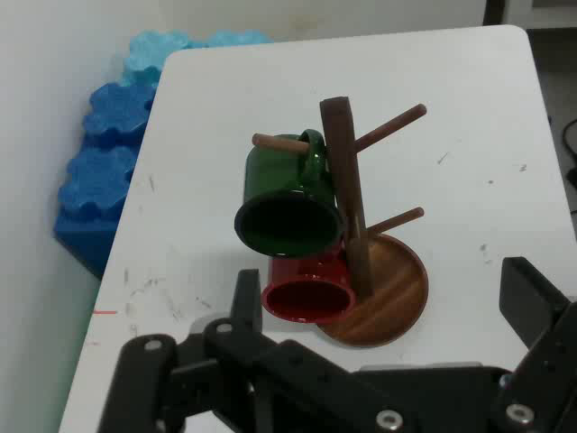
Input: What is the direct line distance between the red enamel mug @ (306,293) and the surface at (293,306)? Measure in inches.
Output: About 0.9 in.
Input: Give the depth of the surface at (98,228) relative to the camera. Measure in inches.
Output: About 33.6 in.
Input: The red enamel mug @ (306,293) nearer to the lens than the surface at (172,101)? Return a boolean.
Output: True
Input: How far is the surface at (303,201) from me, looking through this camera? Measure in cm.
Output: About 51.6 cm.
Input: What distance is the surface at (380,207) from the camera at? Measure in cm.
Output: About 72.7 cm.
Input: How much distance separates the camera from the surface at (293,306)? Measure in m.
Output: About 0.613 m.
